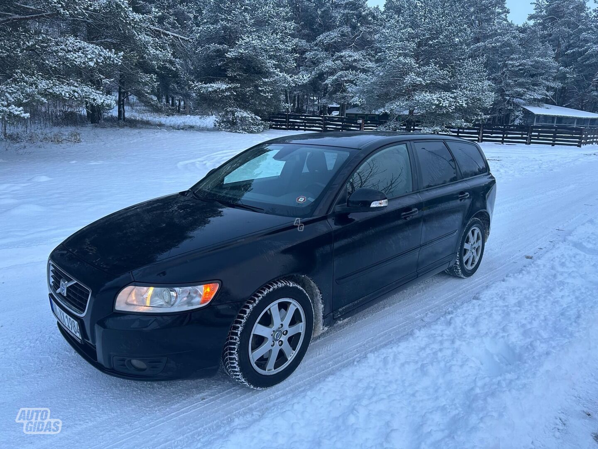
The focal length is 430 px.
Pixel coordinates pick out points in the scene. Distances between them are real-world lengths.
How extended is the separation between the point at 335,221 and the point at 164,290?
4.49ft

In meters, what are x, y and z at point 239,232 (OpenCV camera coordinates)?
(-0.40, 0.05, 2.91)

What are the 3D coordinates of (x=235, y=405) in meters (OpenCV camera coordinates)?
(-0.41, 1.15, 2.74)

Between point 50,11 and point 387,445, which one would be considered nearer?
point 387,445

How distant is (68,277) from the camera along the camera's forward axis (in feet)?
9.18

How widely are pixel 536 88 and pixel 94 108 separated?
126ft

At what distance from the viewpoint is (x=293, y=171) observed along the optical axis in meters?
3.77

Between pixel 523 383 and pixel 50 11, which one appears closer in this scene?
pixel 523 383

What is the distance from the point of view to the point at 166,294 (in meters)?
2.48

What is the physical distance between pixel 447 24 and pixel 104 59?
71.5 feet

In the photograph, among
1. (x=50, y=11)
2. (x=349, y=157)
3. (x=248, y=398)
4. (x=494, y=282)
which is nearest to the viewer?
(x=248, y=398)

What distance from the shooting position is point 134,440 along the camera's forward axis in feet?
7.95

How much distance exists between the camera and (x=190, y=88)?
85.4ft

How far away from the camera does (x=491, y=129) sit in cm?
2947

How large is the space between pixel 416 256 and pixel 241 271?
6.62 ft

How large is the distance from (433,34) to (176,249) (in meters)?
27.9

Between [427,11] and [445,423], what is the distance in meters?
29.8

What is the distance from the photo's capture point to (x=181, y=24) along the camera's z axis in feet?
107

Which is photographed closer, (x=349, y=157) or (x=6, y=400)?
(x=6, y=400)

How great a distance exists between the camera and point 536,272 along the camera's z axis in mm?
4895

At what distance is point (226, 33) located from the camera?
25.2m

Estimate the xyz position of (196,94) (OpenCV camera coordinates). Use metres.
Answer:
(-6.18, -7.86, 26.02)

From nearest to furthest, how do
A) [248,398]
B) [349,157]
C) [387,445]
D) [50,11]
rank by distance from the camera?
1. [387,445]
2. [248,398]
3. [349,157]
4. [50,11]
